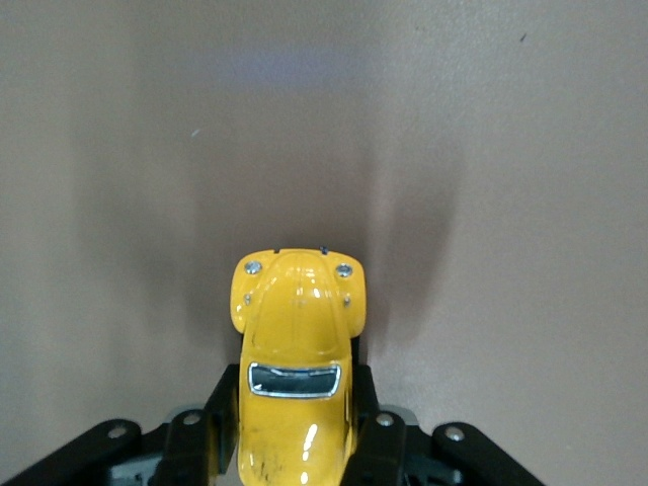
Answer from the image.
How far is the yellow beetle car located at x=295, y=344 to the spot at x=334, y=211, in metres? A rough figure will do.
0.05 metres
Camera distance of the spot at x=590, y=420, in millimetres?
155 millimetres
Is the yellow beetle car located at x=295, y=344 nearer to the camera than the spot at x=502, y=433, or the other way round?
The yellow beetle car located at x=295, y=344
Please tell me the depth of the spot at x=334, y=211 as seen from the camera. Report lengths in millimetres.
140 millimetres
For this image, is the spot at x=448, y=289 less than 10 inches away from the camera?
Yes
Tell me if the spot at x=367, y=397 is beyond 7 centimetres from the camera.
Yes
